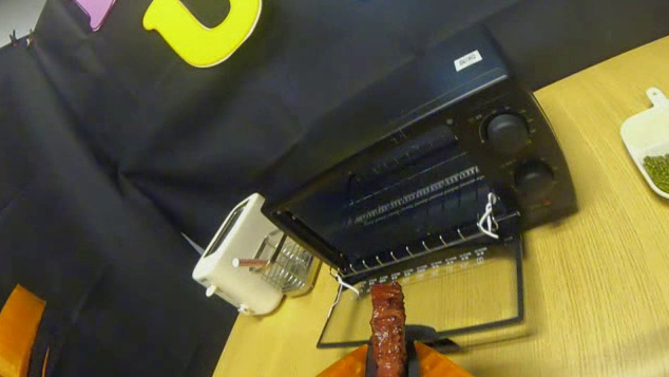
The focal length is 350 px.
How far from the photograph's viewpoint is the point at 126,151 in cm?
88.9

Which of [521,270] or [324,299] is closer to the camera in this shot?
[521,270]

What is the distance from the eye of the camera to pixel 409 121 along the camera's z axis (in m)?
0.27

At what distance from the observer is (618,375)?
0.460 ft

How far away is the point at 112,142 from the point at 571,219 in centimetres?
113.3

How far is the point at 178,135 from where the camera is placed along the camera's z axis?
0.81m

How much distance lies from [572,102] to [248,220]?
1.863 feet

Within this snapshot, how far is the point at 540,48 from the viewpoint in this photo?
0.44 meters

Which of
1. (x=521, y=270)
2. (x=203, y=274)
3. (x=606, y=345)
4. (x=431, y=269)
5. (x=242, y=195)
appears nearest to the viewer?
(x=606, y=345)

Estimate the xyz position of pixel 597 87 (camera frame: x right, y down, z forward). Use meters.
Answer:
(0.382, -0.183, 0.372)

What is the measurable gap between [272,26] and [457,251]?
555 millimetres

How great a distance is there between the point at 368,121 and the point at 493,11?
0.33 metres

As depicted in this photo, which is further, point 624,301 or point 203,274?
point 203,274

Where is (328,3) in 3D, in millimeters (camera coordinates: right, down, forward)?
(-24, -371, 521)

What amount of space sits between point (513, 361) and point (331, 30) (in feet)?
2.01

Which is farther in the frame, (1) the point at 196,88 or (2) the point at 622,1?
(1) the point at 196,88

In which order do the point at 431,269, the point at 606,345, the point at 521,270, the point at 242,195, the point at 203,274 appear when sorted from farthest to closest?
the point at 242,195 → the point at 203,274 → the point at 431,269 → the point at 521,270 → the point at 606,345

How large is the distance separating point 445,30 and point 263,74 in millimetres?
368

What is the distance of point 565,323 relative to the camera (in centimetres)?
20.9

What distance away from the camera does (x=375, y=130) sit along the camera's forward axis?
317 mm

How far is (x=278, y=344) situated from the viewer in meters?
0.50

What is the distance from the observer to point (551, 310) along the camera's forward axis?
0.749 ft

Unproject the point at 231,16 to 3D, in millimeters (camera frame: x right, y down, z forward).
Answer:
(-220, -391, 582)
